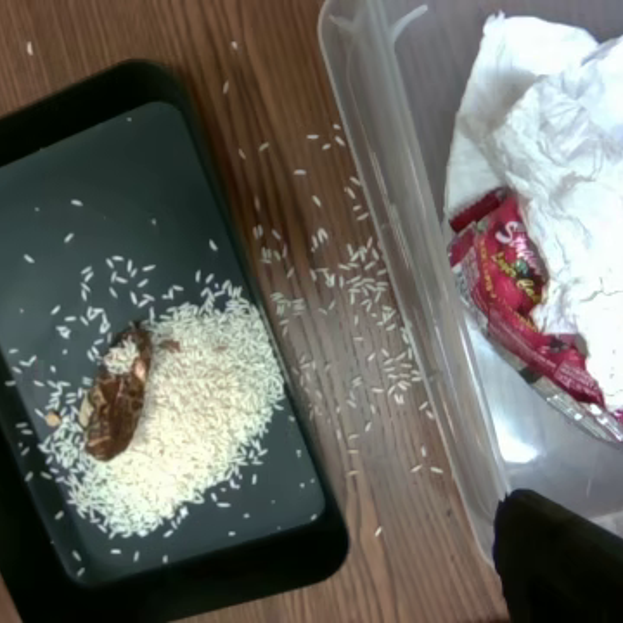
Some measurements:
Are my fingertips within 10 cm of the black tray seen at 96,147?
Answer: no
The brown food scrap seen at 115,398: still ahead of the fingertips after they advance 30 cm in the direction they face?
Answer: no
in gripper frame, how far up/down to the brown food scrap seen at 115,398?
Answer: 9.7 cm down
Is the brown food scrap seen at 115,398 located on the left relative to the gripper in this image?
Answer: yes
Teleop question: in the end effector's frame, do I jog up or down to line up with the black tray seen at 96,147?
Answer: up
